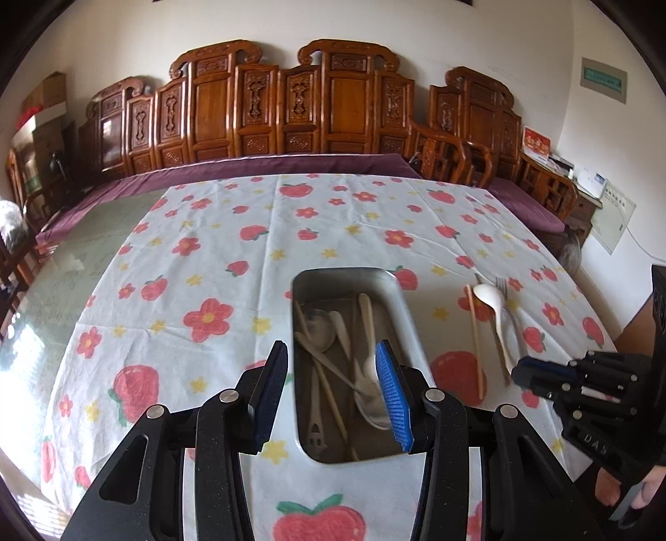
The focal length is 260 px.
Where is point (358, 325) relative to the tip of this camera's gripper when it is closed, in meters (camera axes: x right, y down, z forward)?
(0.032, 0.016, 0.174)

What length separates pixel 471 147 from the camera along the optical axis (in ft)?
2.66

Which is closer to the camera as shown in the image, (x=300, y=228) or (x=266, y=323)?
(x=266, y=323)

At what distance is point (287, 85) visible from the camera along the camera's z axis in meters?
0.98

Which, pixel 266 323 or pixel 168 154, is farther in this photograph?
pixel 168 154

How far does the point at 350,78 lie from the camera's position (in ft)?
3.22

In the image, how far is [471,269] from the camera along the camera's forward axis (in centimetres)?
40.4

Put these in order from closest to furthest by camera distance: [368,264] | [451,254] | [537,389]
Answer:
[537,389], [368,264], [451,254]

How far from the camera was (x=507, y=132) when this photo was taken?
3.702 feet

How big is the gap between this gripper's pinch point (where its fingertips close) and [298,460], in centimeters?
14.6

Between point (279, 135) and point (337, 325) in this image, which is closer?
point (337, 325)

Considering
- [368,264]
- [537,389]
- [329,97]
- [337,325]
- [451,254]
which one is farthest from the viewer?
[329,97]

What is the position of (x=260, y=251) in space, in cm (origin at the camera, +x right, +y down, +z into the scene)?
(-11.7, -5.1, 40.2)

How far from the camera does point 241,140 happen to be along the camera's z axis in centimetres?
110.2

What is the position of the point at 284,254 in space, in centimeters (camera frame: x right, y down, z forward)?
(-7.7, -4.5, 39.9)

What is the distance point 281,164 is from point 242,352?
960 millimetres

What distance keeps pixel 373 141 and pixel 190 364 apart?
1289 millimetres

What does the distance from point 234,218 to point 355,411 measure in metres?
0.41

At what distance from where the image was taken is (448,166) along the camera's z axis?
851 mm

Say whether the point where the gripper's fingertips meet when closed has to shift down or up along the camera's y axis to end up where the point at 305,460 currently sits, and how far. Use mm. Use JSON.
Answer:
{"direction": "down", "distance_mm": 128}

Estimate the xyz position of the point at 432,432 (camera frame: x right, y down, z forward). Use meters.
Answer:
(0.032, 0.048, 0.068)

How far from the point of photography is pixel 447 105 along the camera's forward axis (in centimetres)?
107.1

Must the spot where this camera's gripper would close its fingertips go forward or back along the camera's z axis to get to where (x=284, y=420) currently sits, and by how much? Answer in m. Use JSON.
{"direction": "forward", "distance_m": 0.091}

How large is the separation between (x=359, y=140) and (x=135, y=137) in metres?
1.29

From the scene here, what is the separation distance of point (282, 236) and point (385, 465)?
0.38m

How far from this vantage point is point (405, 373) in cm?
9.8
